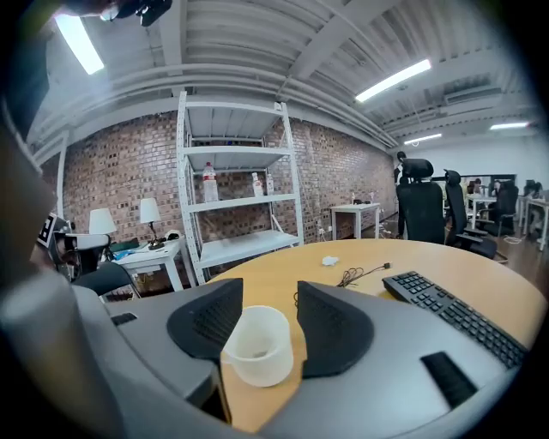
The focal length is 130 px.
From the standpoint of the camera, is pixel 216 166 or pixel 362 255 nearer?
pixel 362 255

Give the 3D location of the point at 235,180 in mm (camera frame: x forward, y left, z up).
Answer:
(1522, 469, 465)

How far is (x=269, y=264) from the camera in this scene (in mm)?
484

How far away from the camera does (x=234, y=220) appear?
155.8cm

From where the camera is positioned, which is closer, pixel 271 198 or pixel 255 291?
pixel 255 291

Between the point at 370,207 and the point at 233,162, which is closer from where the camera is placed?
the point at 233,162

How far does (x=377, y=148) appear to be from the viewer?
9.821 ft

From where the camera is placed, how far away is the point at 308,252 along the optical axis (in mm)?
542

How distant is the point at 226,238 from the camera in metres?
1.526

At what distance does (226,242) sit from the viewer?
52.74 inches

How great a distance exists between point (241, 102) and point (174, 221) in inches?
71.16

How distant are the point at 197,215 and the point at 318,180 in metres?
1.860

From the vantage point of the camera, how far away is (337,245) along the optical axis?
55.9cm

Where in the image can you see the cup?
(255, 343)

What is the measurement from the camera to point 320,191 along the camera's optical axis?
2.089m

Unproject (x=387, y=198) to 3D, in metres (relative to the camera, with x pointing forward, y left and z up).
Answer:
(3.306, -3.577, 0.629)

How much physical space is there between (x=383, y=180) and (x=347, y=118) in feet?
7.597

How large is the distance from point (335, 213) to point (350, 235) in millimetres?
700
